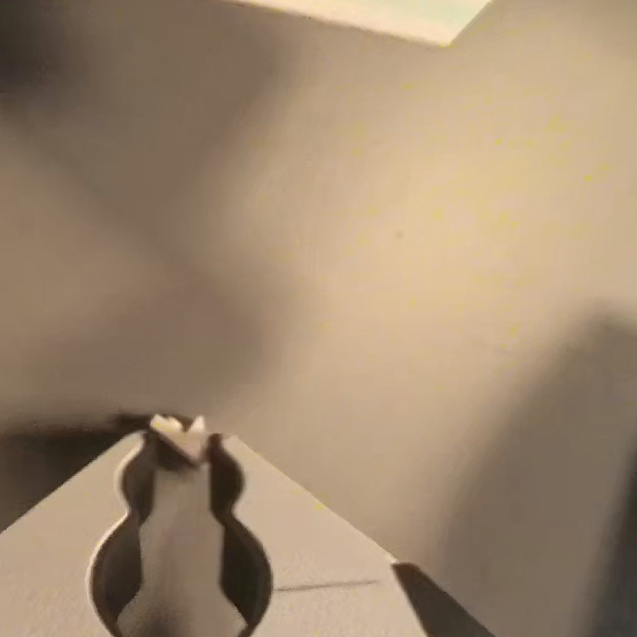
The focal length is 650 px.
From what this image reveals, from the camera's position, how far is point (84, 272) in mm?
167

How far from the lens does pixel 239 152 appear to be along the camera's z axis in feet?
0.613

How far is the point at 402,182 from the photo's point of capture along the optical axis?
19.0 centimetres

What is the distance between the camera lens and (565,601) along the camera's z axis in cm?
15.4

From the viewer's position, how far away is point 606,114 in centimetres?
20.7

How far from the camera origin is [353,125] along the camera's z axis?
0.640 feet

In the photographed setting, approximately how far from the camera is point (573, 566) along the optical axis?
0.157 metres

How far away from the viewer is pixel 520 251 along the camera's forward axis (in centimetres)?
18.8
